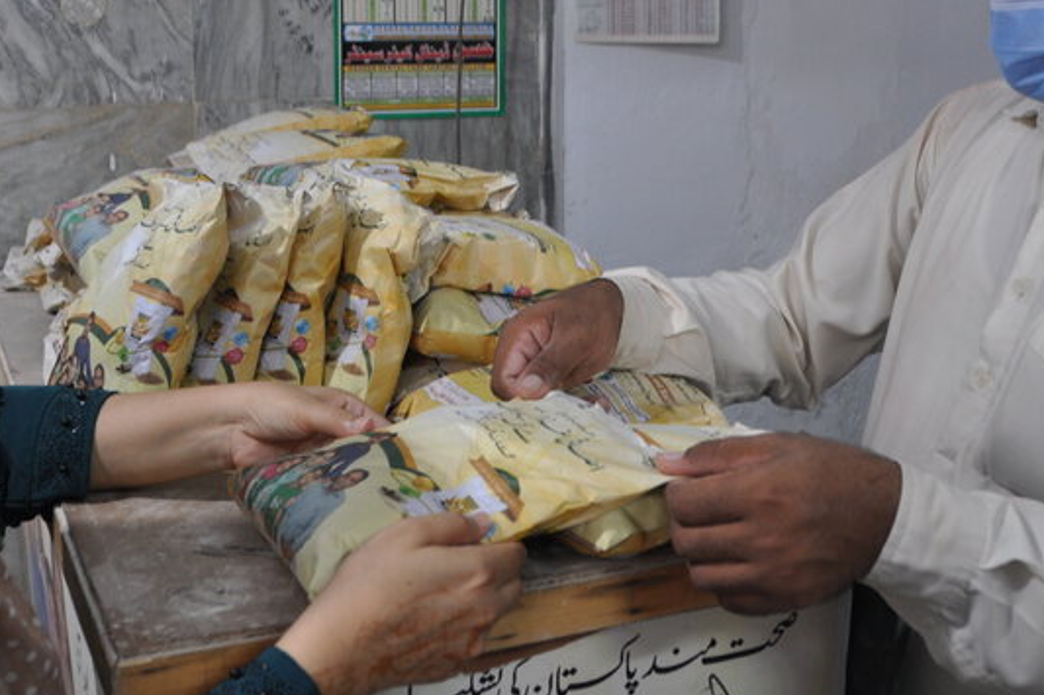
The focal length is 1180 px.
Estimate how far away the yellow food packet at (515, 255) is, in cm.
184.4
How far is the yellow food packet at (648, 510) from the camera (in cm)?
105.4
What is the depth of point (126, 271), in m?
1.538
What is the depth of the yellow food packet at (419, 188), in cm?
210.2
